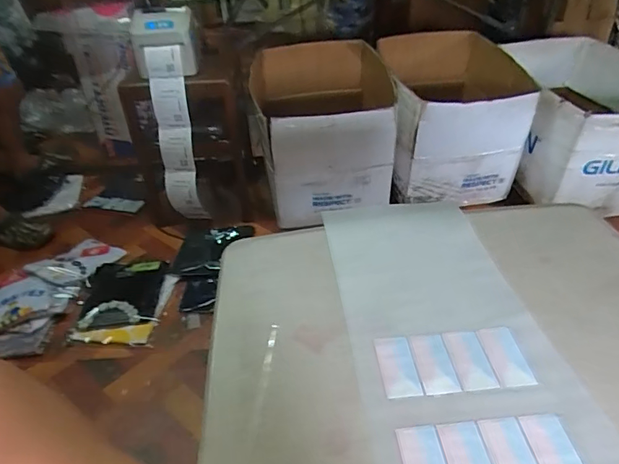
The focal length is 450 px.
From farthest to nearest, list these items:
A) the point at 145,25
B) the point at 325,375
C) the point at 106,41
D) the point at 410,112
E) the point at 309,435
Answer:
the point at 106,41 > the point at 410,112 > the point at 145,25 > the point at 325,375 > the point at 309,435

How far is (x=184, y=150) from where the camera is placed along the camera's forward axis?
1.399m

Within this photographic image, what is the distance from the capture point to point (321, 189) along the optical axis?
1497 millimetres

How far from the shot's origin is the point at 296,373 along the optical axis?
391mm

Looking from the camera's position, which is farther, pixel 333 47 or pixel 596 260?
pixel 333 47

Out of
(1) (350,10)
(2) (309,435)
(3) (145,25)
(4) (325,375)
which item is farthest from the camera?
(1) (350,10)

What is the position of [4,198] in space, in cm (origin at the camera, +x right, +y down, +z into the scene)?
(-115.0, -12.5, 172.9)

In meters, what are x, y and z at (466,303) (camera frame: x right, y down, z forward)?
(0.153, 0.070, 0.441)

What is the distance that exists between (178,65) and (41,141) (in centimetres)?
114.6

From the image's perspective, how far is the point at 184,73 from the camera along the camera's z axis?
1.307 m

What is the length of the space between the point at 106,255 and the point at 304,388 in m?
1.254

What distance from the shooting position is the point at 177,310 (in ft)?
4.203

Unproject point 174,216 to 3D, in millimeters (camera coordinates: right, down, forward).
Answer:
(-479, -57, 1625)

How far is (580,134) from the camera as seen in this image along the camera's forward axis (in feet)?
4.412

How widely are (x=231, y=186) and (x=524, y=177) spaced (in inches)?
43.41

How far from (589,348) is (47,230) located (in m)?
1.580

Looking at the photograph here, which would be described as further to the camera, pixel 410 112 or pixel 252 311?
pixel 410 112

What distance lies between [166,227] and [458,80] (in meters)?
1.334

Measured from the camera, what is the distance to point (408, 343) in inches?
16.06

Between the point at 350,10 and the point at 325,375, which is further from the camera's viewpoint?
the point at 350,10

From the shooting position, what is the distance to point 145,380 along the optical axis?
3.681 ft

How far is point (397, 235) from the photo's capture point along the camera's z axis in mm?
516

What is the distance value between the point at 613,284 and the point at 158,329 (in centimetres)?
108.7
